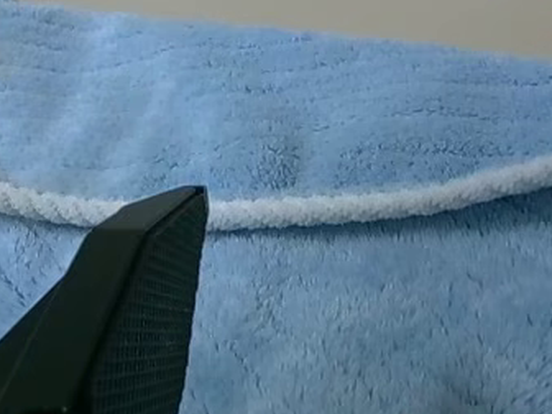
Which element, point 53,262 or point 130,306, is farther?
point 53,262

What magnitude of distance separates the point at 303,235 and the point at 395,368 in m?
0.042

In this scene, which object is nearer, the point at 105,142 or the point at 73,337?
the point at 73,337

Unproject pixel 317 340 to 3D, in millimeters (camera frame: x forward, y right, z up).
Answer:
(142, 9, -28)

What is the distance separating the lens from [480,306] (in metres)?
0.141

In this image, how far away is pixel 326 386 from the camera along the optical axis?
0.441ft

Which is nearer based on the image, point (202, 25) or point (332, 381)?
point (332, 381)

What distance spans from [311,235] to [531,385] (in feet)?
0.200

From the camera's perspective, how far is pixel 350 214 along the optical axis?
0.160m

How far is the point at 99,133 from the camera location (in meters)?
0.207

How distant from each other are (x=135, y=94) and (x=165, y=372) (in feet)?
0.493

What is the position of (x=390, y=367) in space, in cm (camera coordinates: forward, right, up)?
(13.5, 2.3, -3.3)

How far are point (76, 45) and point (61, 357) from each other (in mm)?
205

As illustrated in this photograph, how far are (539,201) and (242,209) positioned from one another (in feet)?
0.242

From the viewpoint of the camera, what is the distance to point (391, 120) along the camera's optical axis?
0.589ft

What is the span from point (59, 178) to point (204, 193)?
0.344 feet

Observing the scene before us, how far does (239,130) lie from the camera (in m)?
0.190

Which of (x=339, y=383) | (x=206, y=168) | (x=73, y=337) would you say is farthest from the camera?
(x=206, y=168)

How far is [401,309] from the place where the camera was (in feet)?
0.473

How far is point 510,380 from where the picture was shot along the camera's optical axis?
12.7 centimetres

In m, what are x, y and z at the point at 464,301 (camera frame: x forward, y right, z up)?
(0.143, 0.041, -0.021)

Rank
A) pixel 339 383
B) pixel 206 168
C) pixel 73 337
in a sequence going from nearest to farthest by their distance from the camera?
pixel 73 337 → pixel 339 383 → pixel 206 168

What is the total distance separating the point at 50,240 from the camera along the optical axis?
0.567 feet
